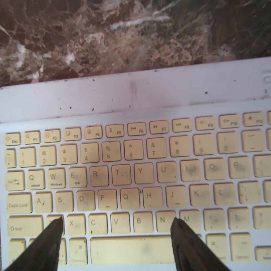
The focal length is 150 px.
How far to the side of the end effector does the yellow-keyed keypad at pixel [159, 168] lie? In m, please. Right: 0.032 m.
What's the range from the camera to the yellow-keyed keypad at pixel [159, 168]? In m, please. Roughly 0.115 m.
